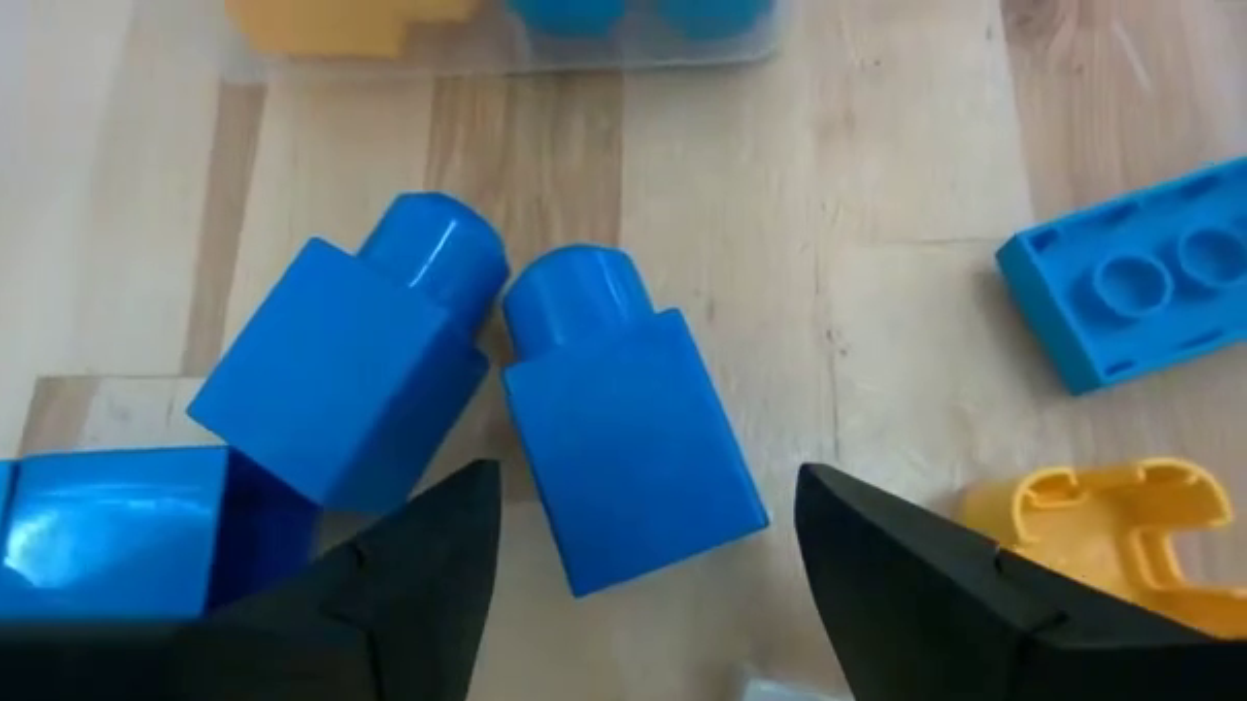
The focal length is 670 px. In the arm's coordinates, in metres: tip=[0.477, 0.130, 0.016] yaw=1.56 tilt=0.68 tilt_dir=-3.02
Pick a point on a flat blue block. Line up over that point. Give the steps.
Flat blue block: at (1136, 269)
Going straight down, the gripper lands at: (652, 487)
Offset right in the picture ≈ 0.091 m
Offset up in the picture ≈ 0.041 m
Picture right, in the arm's axes = (cos(yaw), sin(yaw)) = (cos(1.56), sin(1.56)) = (0.011, 1.000)
Picture up, in the arm's axes = (-sin(yaw), cos(yaw)) = (-1.000, 0.011)
Move = offset right × picture right + offset up × picture up = 0.091 × (0.011, 1.000) + 0.041 × (-1.000, 0.011) = (-0.040, 0.091) m
Target = tip + move = (0.477, 0.130) + (-0.040, 0.091) = (0.437, 0.221) m
Distance to move = √((-0.040)² + 0.091²) = 0.099 m
Lined up before the move (within 0.02 m)? 0.099 ≥ 0.02, so no
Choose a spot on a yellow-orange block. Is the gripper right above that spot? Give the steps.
Yellow-orange block: at (1089, 530)
Going straight down, the gripper lands at: (652, 487)
Offset right in the picture ≈ 0.072 m
Offset up in the picture ≈ -0.006 m
Picture right, in the arm's axes = (cos(yaw), sin(yaw)) = (cos(1.56), sin(1.56)) = (0.011, 1.000)
Picture up, in the arm's axes = (-sin(yaw), cos(yaw)) = (-1.000, 0.011)
Move = offset right × picture right + offset up × picture up = 0.072 × (0.011, 1.000) + (-0.006) × (-1.000, 0.011) = (0.007, 0.072) m
Target = tip + move = (0.477, 0.130) + (0.007, 0.072) = (0.484, 0.202) m
Distance to move = √(0.007² + 0.072²) = 0.072 m
Lined up (within 0.02 m)? 0.072 ≥ 0.02, so no
